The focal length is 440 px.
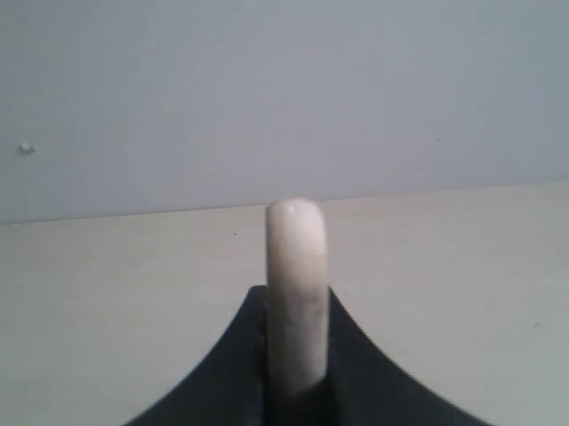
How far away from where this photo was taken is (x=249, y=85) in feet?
1.73

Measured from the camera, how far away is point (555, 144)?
55.3 centimetres

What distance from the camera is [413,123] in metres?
0.55

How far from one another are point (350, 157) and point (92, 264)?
1.212 feet

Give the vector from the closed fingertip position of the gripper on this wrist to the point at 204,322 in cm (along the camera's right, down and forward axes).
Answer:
(-8.8, 10.5, 36.0)

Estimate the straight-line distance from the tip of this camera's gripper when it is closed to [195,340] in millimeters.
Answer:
373

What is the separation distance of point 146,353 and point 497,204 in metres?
0.46

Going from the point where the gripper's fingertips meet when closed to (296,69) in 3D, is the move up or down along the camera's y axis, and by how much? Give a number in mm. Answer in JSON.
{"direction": "up", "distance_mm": 181}

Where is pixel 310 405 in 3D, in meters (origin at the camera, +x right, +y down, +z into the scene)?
(0.005, 0.039, 0.082)

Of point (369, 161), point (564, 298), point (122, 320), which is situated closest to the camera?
point (564, 298)

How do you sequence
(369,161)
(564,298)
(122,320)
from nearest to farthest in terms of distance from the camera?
(564,298), (122,320), (369,161)

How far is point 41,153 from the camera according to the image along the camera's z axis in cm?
60.6

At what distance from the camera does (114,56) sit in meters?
0.52

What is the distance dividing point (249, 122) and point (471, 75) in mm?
267

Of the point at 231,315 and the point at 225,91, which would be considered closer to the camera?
the point at 231,315

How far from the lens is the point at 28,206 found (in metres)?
0.66

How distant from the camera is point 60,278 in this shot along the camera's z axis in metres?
0.57

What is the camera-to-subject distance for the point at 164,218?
2.110 ft

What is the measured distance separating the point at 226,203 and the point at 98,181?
18.4cm

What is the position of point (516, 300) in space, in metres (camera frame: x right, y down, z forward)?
(0.237, 0.107, 0.451)

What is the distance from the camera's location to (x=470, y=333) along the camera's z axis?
0.43 meters

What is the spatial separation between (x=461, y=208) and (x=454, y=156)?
6.9 cm

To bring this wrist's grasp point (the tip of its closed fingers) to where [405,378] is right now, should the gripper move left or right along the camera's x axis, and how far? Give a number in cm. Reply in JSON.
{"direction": "right", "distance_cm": 2.0}

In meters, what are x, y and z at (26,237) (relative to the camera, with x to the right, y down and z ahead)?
(-0.377, 0.062, 0.649)

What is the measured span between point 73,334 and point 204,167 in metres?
0.26

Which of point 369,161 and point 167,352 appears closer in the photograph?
point 167,352

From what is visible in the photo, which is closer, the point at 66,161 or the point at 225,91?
the point at 225,91
